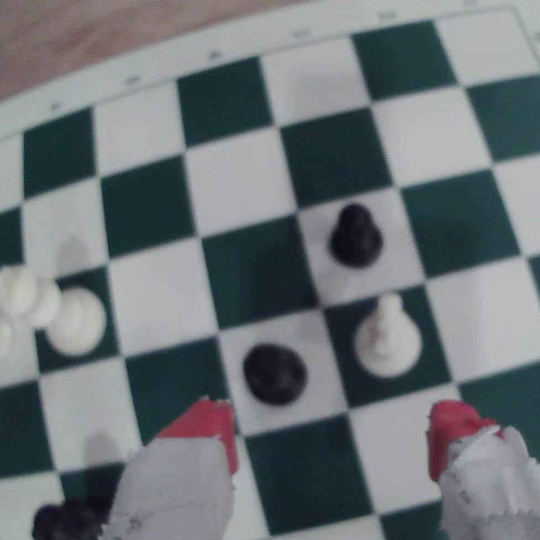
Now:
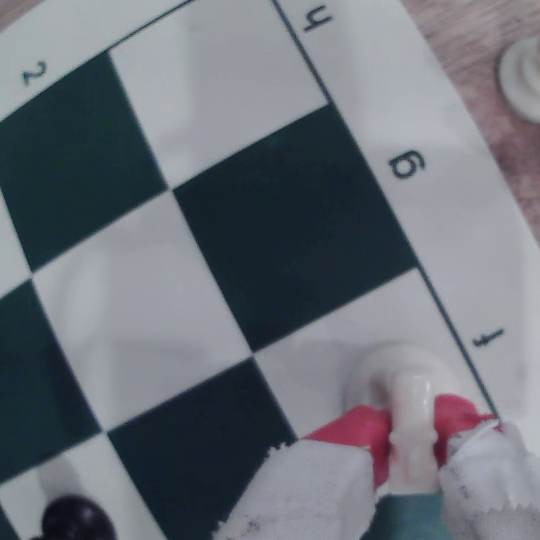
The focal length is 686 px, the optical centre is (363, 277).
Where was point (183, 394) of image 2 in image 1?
[452, 180]
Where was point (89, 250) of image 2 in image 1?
[412, 103]
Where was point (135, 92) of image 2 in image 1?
[448, 42]
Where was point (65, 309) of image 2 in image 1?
[391, 126]
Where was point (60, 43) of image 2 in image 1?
[405, 8]
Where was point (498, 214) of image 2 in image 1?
out of view
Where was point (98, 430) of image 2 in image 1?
[396, 189]
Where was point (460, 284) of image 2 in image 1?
out of view
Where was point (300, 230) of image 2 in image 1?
[525, 120]
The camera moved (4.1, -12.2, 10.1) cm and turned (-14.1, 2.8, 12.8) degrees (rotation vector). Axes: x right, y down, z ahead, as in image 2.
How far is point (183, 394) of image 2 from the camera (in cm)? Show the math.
Same point in image 1: (452, 180)
Lens distortion: too large to triangulate
Depth ≈ 13.0 cm
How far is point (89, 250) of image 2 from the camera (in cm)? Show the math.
Same point in image 1: (412, 103)
Lens distortion: too large to triangulate
Depth ≈ 13.0 cm
